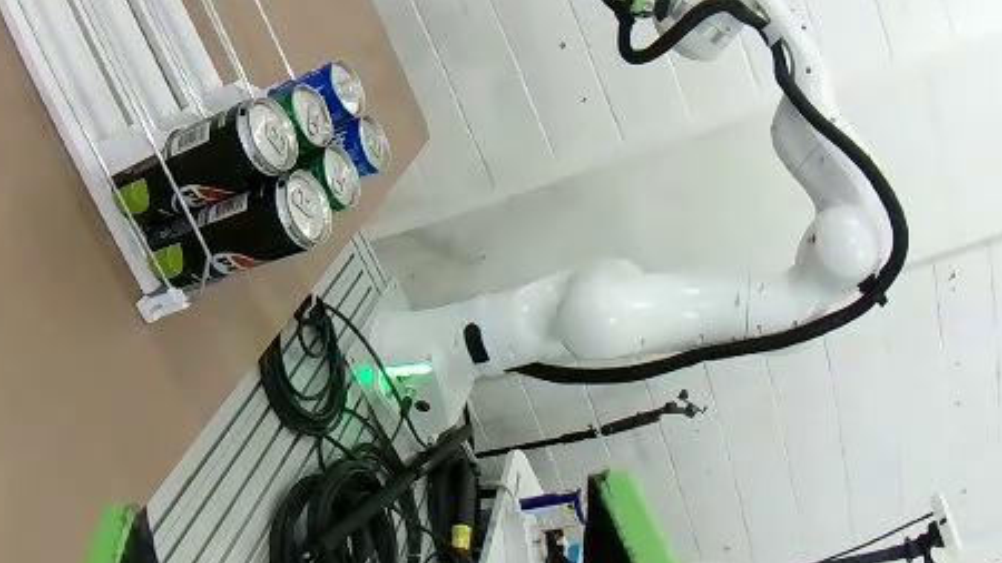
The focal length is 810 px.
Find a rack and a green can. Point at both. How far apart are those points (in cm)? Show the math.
Rack: at (125, 70), depth ≈ 62.3 cm
Green can: at (335, 168), depth ≈ 61.1 cm
Gap across the image ≈ 19.3 cm
Depth gap = 62.3 - 61.1 = 1.2 cm
Distance = sqrt(gap across the image^2 + depth gap^2) = sqrt(19.3^2 + 1.2^2) = 19.3 cm
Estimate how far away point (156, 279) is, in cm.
59.4
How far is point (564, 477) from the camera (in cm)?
260.6
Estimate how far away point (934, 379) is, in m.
2.028
